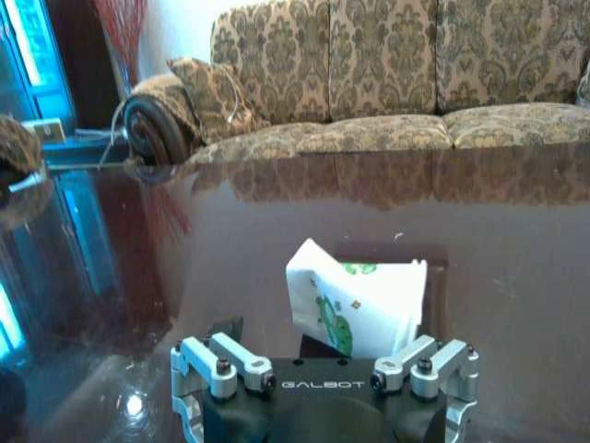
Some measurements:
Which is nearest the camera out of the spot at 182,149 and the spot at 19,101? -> the spot at 182,149
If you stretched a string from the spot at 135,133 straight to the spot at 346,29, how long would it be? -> about 1.09 m
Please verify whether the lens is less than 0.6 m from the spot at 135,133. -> no
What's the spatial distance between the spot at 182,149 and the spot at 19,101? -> about 2.02 m
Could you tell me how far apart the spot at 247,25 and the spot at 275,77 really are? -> about 0.28 m
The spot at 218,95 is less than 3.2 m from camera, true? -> yes
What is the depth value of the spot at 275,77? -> about 1.65 m
